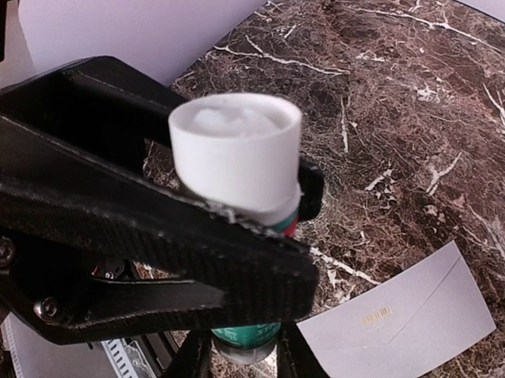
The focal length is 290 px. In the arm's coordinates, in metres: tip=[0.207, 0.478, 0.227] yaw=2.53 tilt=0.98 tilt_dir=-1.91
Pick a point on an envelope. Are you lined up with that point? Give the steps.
Envelope: pixel (422, 317)
Where the gripper would land, going straight down: (244, 323)
Error right in the image ≈ 0.104 m
Error up in the image ≈ -0.016 m (measured parallel to the ground, though from here the point appears above the landing spot)
Image right, in the arm's axes = (cos(yaw), sin(yaw)) = (cos(2.53), sin(2.53)) = (-0.819, 0.574)
Image up, in the arm's axes = (-sin(yaw), cos(yaw)) = (-0.574, -0.819)
Move = error right × image right + error up × image up = 0.104 × (-0.819, 0.574) + (-0.016) × (-0.574, -0.819) = (-0.076, 0.073) m
New position = tip + move = (0.207, 0.478) + (-0.076, 0.073) = (0.131, 0.551) m
Distance to move = √((-0.076)² + 0.073²) = 0.105 m
Lined up (within 0.02 m)? 0.105 ≥ 0.02, so no
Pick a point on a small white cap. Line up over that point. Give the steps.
Small white cap: pixel (235, 155)
Where the gripper would land, going straight down: (244, 323)
Error right in the image ≈ 0.027 m (measured parallel to the ground, though from here the point appears left of the landing spot)
Error up in the image ≈ 0.025 m
Image right, in the arm's axes = (cos(yaw), sin(yaw)) = (cos(2.53), sin(2.53)) = (-0.819, 0.574)
Image up, in the arm's axes = (-sin(yaw), cos(yaw)) = (-0.574, -0.819)
Move = error right × image right + error up × image up = 0.027 × (-0.819, 0.574) + 0.025 × (-0.574, -0.819) = (-0.036, -0.005) m
New position = tip + move = (0.207, 0.478) + (-0.036, -0.005) = (0.171, 0.473) m
Distance to move = √((-0.036)² + (-0.005)²) = 0.036 m
Lined up already (within 0.02 m)? 0.036 ≥ 0.02, so no
